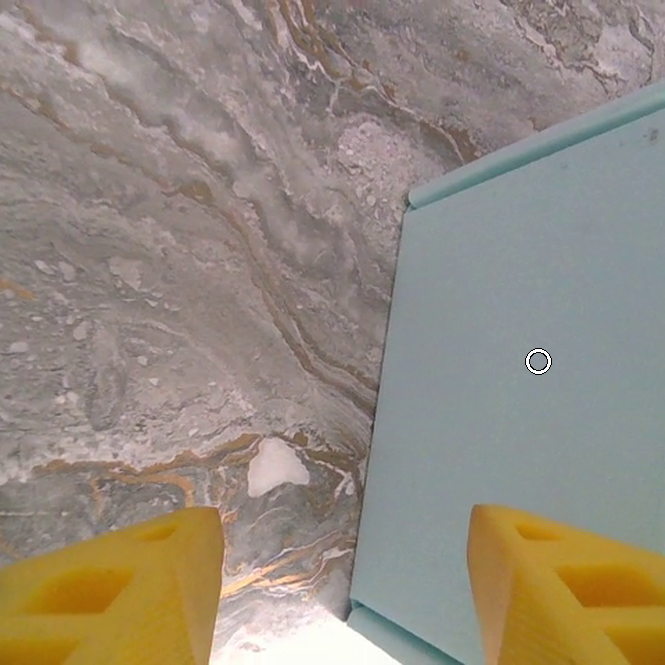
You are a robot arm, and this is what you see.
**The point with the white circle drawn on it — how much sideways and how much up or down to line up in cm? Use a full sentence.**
Aligning the claw with the point with the white circle drawn on it in the gripper frame takes 5 cm to the right and 0 cm up.

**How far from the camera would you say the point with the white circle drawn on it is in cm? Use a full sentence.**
From the lens, the point with the white circle drawn on it is about 14 cm away.

